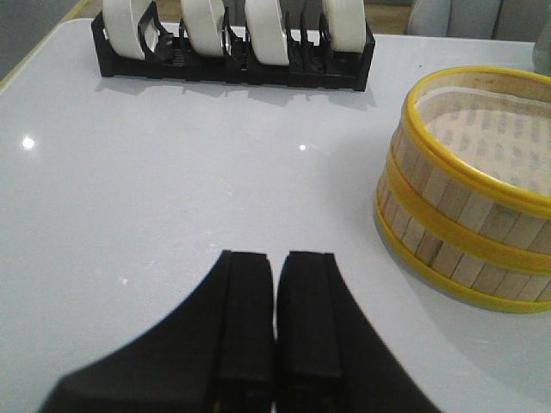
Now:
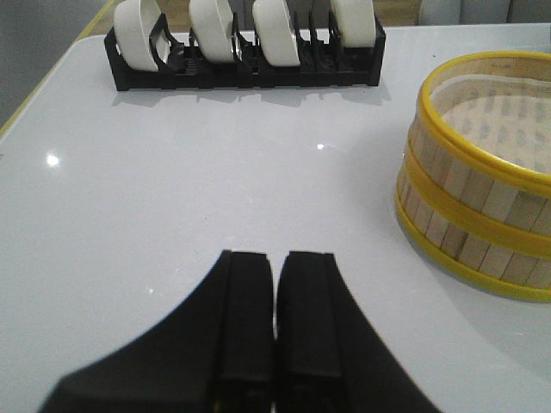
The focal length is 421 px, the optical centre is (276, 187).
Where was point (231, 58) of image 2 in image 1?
[220, 53]
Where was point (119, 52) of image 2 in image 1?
[106, 37]
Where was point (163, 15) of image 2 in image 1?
[153, 3]
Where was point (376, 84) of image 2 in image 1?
[363, 90]
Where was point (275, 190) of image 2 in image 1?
[256, 188]
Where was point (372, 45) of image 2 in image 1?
[361, 50]
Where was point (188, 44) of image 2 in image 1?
[177, 34]
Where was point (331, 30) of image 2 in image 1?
[322, 32]
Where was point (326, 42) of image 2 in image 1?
[316, 44]
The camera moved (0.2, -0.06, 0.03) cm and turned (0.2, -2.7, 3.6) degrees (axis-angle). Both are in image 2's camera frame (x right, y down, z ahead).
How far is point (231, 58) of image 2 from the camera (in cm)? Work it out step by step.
Same point in image 1: (220, 53)
Lens distortion: small
Corrected for the turn = (220, 53) rotated by (-0.2, 2.7, -3.6) degrees = (232, 58)
Disparity in x = 232 - 231 = 1 px, too small to triangulate
Depth by eye ≈ 65.1 cm
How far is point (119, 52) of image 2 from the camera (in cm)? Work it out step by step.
Same point in image 1: (106, 37)
Lens distortion: small
Corrected for the turn = (106, 37) rotated by (-0.2, 2.7, -3.6) degrees = (120, 51)
Disparity in x = 120 - 119 = 1 px, too small to triangulate
Depth by eye ≈ 64.3 cm
